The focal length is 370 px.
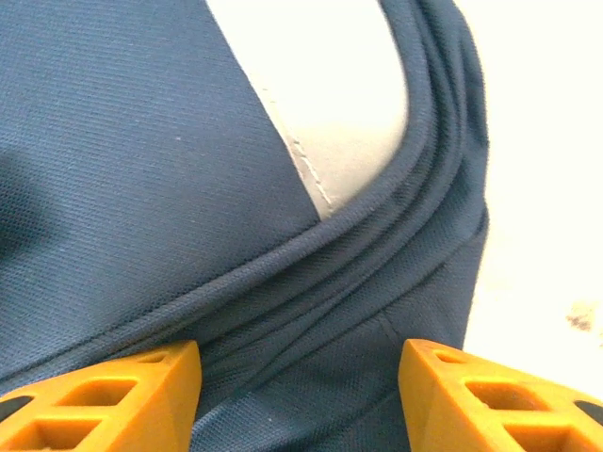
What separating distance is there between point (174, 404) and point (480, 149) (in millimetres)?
107

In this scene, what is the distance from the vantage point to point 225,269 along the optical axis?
0.090m

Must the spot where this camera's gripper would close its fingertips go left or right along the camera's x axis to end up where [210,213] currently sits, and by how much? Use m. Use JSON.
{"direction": "left", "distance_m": 0.022}

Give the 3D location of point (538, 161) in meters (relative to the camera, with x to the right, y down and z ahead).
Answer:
(0.091, -0.024, 0.141)

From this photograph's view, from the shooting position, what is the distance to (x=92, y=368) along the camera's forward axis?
0.075 meters

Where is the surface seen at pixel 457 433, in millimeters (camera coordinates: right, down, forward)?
(27, 36, 63)

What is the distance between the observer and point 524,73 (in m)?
0.140

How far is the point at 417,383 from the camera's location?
0.083m

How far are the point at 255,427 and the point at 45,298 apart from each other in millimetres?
60

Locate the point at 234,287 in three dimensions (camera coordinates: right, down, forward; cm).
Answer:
(-1.5, 1.5, 8.7)

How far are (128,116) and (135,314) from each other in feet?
0.155

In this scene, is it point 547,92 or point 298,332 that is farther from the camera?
point 547,92

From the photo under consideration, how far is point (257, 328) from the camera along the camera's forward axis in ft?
0.313

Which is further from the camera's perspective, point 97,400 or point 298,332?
point 298,332

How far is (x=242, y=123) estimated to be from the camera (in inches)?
3.68

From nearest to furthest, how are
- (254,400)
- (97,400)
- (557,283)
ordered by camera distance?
1. (97,400)
2. (254,400)
3. (557,283)

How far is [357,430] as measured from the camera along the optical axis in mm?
100

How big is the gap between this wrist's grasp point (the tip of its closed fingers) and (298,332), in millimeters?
6

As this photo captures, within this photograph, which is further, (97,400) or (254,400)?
(254,400)

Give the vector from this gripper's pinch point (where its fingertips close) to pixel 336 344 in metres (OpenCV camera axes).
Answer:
(0.010, -0.001, 0.007)

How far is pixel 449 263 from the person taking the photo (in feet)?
0.352

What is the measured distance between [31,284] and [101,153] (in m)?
0.034

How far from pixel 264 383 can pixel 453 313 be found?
57 mm

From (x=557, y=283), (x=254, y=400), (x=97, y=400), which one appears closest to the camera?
(x=97, y=400)

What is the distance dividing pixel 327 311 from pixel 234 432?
0.039 metres

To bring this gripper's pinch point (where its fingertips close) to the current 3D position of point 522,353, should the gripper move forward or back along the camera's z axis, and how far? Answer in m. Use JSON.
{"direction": "forward", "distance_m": 0.042}

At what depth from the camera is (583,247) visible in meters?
0.136
